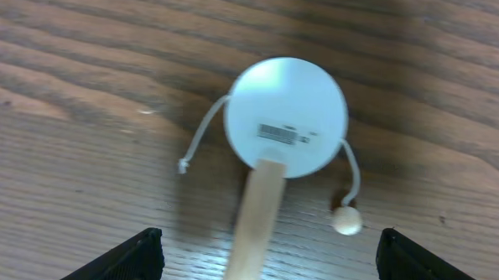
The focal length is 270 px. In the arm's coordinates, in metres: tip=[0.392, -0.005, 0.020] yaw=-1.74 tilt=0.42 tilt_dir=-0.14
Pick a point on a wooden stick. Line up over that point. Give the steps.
Wooden stick: pixel (266, 184)
Where the gripper would land: (263, 229)
Error right in the image ≈ 0.001 m
Error up in the image ≈ 0.018 m
Image right, in the arm's axes = (cos(yaw), sin(yaw)) = (cos(-1.74), sin(-1.74)) = (-0.168, -0.986)
Image up, in the arm's axes = (-sin(yaw), cos(yaw)) = (0.986, -0.168)
Move = error right × image right + error up × image up = 0.001 × (-0.168, -0.986) + 0.018 × (0.986, -0.168) = (0.018, -0.004) m
Target = tip + move = (0.392, -0.005) + (0.018, -0.004) = (0.410, -0.009) m
Distance to move = √(0.018² + (-0.004)²) = 0.018 m
Already lined up (within 0.02 m)? 0.018 < 0.02, so yes
